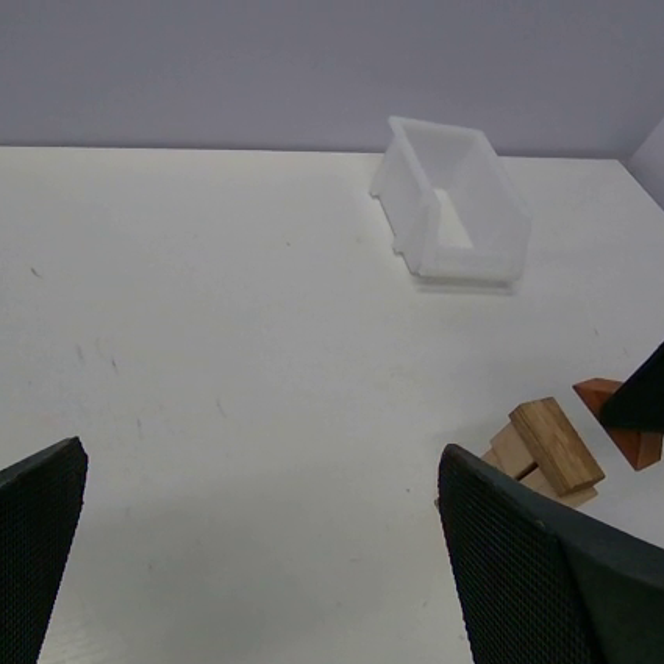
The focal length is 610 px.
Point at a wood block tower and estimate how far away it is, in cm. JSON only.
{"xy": [547, 452], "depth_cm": 37.0}
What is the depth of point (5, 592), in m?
0.110
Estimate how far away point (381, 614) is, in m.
0.422
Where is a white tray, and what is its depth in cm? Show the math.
Location: (453, 203)
Edges: (371, 192), (530, 219)
Apparent size = √((530 - 371)² + (219 - 192)²) = 161 px
Physical size ≈ 17.1 cm
Distance = focal length · physical size / apparent size = 610 · 17.1 / 161 = 64.8 cm
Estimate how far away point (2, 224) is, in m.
0.522
